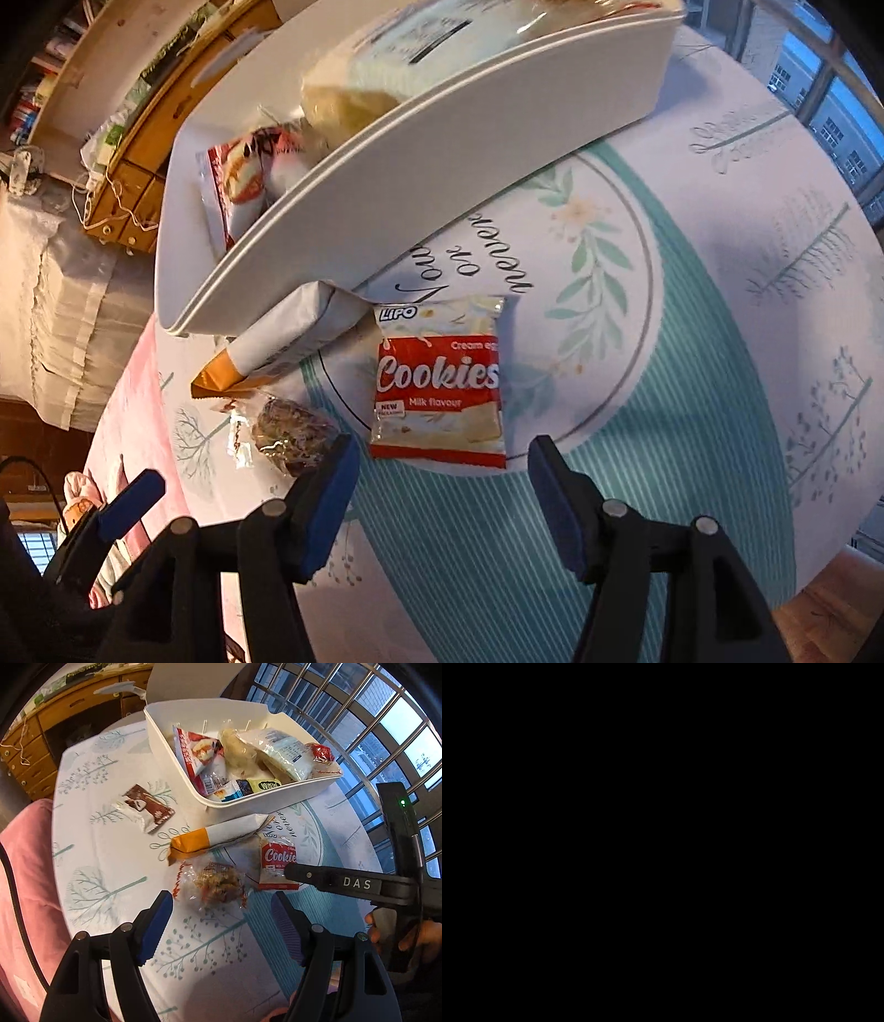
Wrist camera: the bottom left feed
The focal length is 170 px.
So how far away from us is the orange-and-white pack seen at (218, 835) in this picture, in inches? It's roughly 7.1 inches from the lens.
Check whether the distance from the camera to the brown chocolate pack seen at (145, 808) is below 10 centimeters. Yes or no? no
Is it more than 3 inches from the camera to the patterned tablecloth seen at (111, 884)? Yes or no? yes
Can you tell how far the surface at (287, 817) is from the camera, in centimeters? Estimated at 27.7 centimeters.
